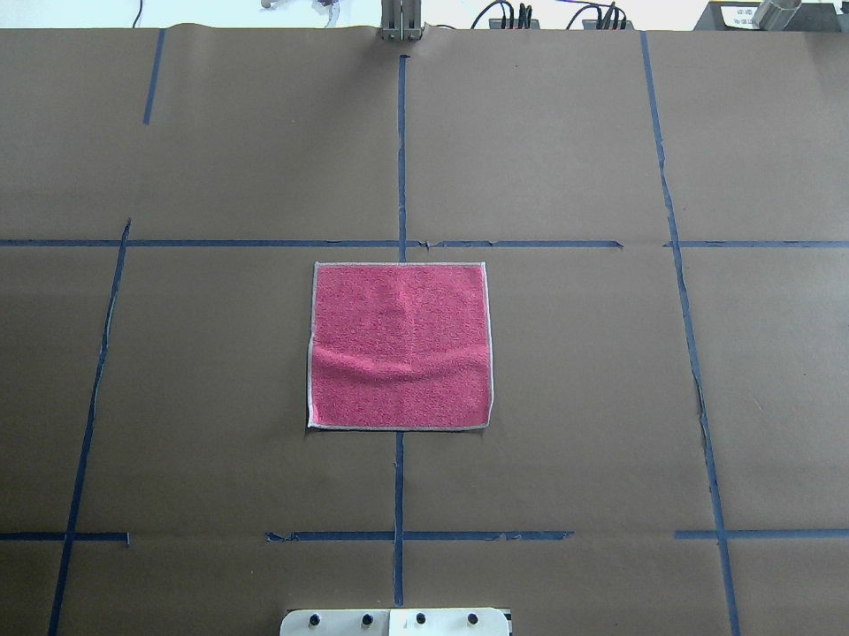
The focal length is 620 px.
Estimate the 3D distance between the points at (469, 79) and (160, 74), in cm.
49.6
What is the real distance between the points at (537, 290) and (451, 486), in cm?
29.6
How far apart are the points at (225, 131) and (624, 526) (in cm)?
80.9
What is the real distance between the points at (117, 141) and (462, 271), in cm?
57.0
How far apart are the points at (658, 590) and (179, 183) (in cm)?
85.5
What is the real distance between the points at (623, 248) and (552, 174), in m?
0.157
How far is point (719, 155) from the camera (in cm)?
95.2
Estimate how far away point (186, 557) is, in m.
0.742
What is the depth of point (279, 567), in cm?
74.1
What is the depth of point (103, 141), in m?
0.951
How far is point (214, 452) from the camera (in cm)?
79.0
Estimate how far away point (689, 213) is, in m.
0.921
